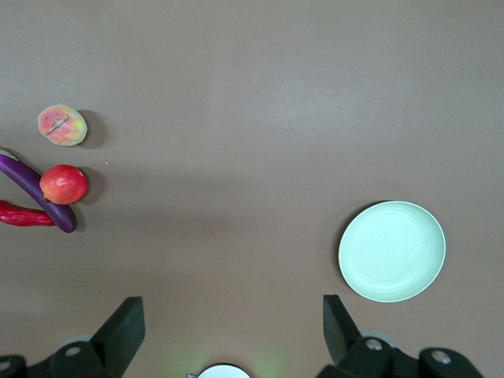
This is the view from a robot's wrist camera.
(1) Look at the plate at x=392, y=246: is the red chili pepper to its left or its right in the photo? Format: JSON
Solution: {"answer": "left"}
(2) Must the eggplant go left or right to be in the horizontal centre of the picture? Format: JSON
Solution: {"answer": "right"}
(3) In the image, does the plate at x=392, y=246 appear up or down from the eggplant? Format: JSON
Solution: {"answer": "down"}
